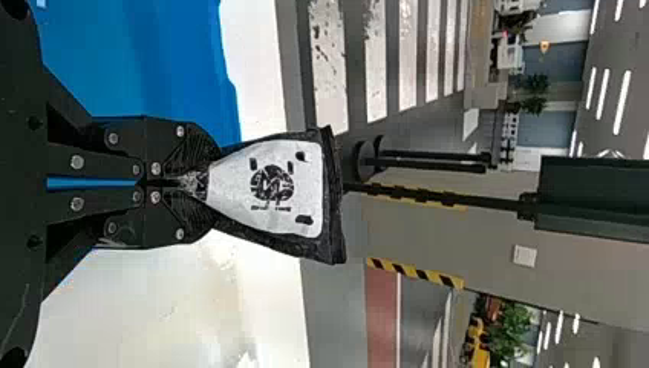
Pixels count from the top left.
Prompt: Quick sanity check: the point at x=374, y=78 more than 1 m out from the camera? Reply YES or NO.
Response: YES

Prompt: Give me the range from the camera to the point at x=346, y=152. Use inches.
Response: About 94.1 in

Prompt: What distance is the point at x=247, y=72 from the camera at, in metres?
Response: About 0.480 m

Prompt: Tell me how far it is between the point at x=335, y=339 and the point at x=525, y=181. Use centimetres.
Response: About 186.5 cm

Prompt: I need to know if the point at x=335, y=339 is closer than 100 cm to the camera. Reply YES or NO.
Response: NO

